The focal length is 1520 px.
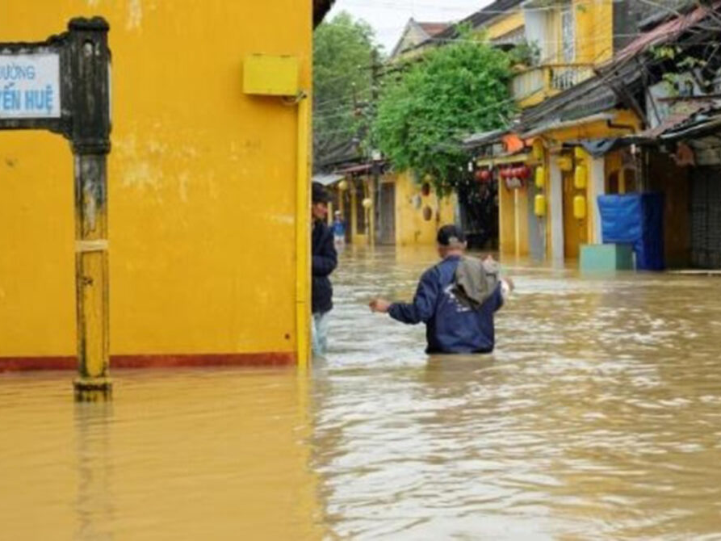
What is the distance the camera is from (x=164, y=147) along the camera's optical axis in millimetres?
11594

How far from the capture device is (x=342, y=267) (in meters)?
34.2

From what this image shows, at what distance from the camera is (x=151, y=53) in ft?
37.9

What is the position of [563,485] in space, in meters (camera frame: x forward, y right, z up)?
(6.82, 0.91, -0.97)

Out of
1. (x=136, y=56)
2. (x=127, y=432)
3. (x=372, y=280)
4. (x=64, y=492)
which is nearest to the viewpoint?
(x=64, y=492)

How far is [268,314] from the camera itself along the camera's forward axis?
11715mm

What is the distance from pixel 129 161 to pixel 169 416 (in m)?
3.01

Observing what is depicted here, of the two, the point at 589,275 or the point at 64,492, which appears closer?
the point at 64,492

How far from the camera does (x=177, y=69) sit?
11.6 meters

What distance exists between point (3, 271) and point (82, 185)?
2251 millimetres

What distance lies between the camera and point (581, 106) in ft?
107

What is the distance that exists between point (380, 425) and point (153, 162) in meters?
3.73

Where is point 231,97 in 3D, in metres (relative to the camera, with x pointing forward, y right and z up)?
(11.63, -0.99, 1.33)

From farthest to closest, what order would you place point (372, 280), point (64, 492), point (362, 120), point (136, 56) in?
point (362, 120) → point (372, 280) → point (136, 56) → point (64, 492)

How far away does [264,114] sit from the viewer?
38.3 feet

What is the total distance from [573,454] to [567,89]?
3028 cm

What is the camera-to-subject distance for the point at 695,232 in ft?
100

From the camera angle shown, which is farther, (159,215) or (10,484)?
(159,215)

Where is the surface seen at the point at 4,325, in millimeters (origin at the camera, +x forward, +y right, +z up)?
(11453, -2682, -410)

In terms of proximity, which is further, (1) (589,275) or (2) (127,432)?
(1) (589,275)

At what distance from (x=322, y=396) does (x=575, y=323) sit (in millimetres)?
6893

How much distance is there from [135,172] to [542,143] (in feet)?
87.8

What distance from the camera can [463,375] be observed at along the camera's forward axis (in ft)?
36.4
